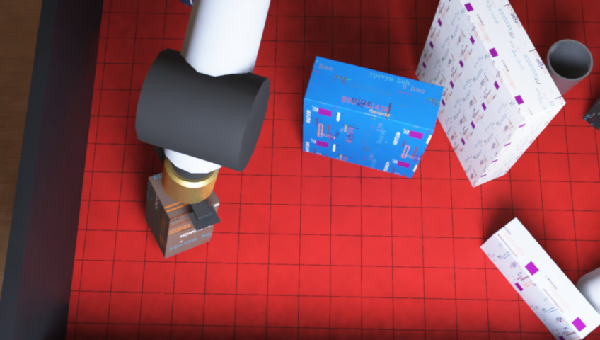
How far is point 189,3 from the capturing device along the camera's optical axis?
1.236 meters

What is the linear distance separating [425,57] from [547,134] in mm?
231

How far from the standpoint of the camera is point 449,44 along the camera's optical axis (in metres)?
1.031

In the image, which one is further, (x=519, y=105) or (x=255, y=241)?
(x=255, y=241)

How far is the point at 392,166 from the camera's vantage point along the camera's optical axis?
3.723 feet

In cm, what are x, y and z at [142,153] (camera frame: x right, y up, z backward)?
(-24.1, 2.5, -117.4)

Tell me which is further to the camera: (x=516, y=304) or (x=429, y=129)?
(x=516, y=304)

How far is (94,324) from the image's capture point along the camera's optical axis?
1095 mm

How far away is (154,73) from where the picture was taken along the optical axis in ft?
2.686

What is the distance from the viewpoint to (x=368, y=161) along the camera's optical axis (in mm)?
1144

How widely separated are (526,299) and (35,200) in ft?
2.247

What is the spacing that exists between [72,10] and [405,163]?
0.522 metres

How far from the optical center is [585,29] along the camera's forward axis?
1242mm

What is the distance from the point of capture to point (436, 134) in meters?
1.185

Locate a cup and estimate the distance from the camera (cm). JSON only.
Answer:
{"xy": [568, 64], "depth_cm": 117.5}

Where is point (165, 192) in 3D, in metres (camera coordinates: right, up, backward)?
(-0.179, -0.030, -1.020)

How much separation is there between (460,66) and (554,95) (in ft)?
0.508

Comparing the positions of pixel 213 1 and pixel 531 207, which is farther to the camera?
pixel 531 207
